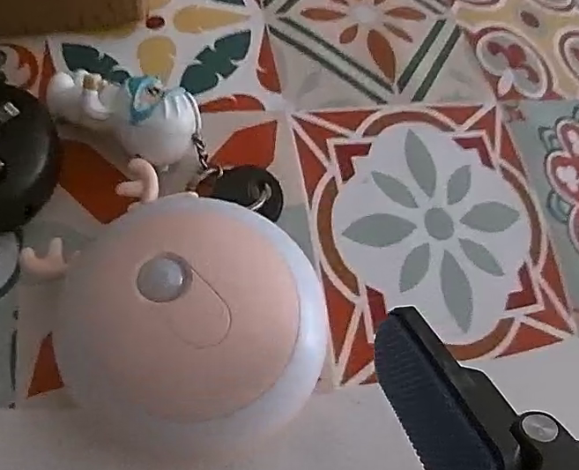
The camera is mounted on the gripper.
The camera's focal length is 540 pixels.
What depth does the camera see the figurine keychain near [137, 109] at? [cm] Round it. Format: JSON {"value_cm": 15}
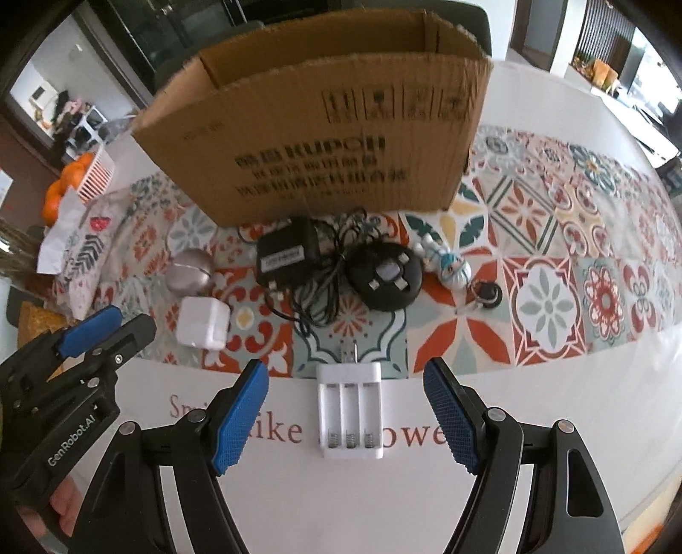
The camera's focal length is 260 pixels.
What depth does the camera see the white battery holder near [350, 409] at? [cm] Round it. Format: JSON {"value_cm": 18}
